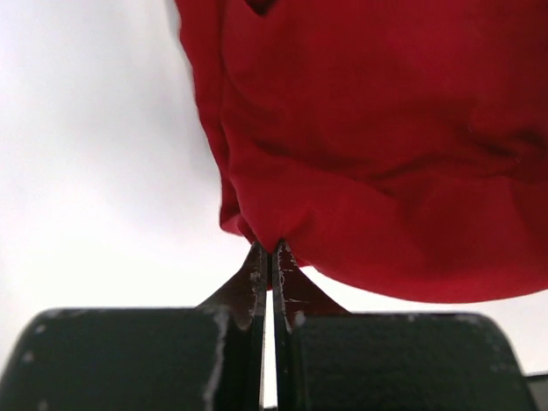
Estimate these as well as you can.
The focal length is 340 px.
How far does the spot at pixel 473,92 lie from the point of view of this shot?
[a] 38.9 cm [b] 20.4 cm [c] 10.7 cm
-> [b]
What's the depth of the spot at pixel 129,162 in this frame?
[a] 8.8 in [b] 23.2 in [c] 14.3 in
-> [a]
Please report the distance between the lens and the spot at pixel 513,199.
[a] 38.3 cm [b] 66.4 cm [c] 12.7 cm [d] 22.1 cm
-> [d]
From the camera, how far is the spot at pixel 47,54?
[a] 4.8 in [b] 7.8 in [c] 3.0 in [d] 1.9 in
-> [b]
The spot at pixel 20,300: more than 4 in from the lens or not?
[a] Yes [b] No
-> [a]
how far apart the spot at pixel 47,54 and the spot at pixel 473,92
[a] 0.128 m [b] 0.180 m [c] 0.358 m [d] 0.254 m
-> [d]
